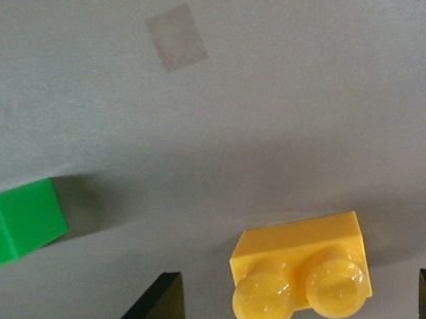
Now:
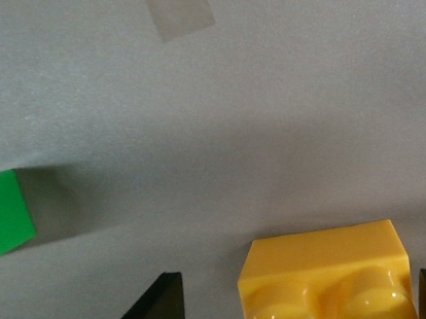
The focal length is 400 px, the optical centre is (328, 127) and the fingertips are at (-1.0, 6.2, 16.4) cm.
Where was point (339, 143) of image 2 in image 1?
[310, 150]
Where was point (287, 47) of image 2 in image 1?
[266, 74]
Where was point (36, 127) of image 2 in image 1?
[67, 143]
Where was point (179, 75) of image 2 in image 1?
[181, 99]
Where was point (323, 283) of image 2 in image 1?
[297, 258]
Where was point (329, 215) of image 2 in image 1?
[305, 208]
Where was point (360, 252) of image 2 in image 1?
[326, 235]
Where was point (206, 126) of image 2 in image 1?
[203, 139]
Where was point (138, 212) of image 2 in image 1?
[150, 210]
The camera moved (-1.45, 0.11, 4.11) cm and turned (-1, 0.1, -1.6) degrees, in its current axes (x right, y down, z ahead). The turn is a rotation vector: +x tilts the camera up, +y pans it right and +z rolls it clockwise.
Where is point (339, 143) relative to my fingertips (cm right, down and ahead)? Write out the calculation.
Same point in image 1: (310, 150)
Lens distortion: small
Corrected for the turn = (310, 150) rotated by (1, -0.1, 1.6) degrees = (309, 142)
Parallax in x = 309 - 339 = -30 px
Pixels from centre = 309 - 328 = -19 px
Depth = (focal length × move right - pixels from centre × move ahead) / parallax = (400 × (-1.45) - (-19) × 4.11) / (-30) = (-580 - (-78.09)) / (-30) = -501.91 / (-30) = 16.7 cm
Right of the camera = (x - centre x) × depth / focal length = (339 - 328) × 16.7 / 400 = 0.5 cm
Down from the camera = (y - centre y) × depth / focal length = (143 - 127) × 16.7 / 400 = 0.7 cm
Offset = (right, down, depth) - fingertips = (0.5, 0.7, 16.7) - (-1.0, 6.2, 16.4) = (1.5, -5.5, 0.3) cm
Would closing now pinch that exact spot? no
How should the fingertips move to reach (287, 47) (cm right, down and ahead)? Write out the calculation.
Same point in image 1: (266, 74)
Lens distortion: small
Corrected for the turn = (266, 74) rotated by (1, -0.1, 1.6) degrees = (267, 65)
Parallax in x = 267 - 287 = -20 px
Pixels from centre = 267 - 328 = -61 px
Depth = (focal length × move right - pixels from centre × move ahead) / parallax = (400 × (-1.45) - (-61) × 4.11) / (-20) = (-580 - (-250.71)) / (-20) = -329.29 / (-20) = 16.5 cm
Right of the camera = (x - centre x) × depth / focal length = (287 - 328) × 16.5 / 400 = -1.7 cm
Down from the camera = (y - centre y) × depth / focal length = (47 - 127) × 16.5 / 400 = -3.3 cm
Offset = (right, down, depth) - fingertips = (-1.7, -3.3, 16.5) - (-1.0, 6.2, 16.4) = (-0.7, -9.5, 0.1) cm
Would closing now pinch that exact spot? no
